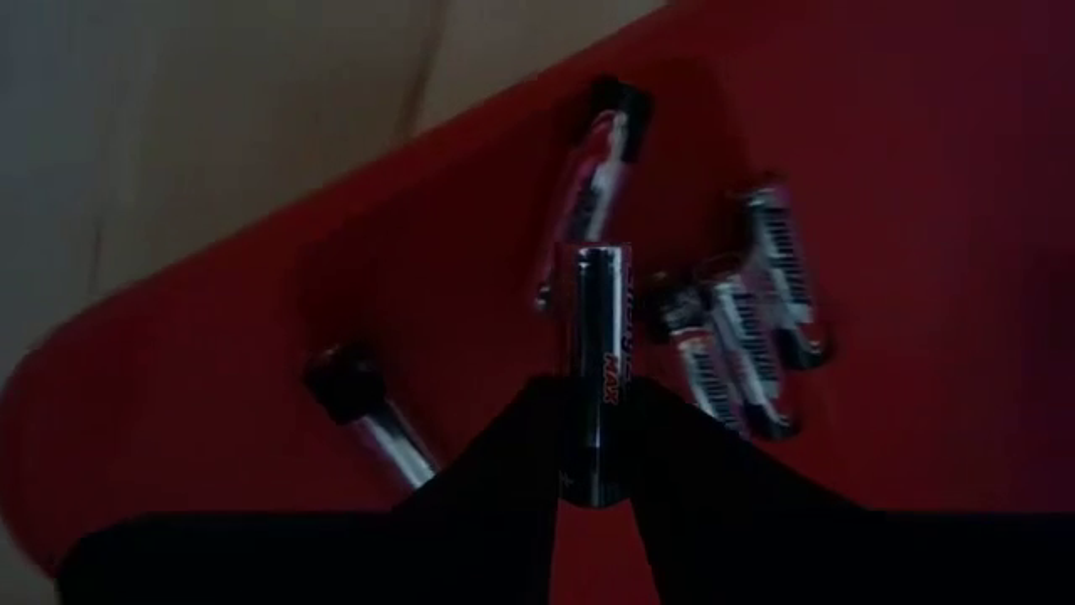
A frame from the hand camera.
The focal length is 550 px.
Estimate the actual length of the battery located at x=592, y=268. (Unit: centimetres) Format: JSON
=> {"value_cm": 4.5}
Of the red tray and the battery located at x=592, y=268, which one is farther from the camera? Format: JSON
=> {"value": "red tray"}
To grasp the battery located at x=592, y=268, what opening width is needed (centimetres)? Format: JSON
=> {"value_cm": 1.1}
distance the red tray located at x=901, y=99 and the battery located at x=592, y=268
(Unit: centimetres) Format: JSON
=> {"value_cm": 9.5}
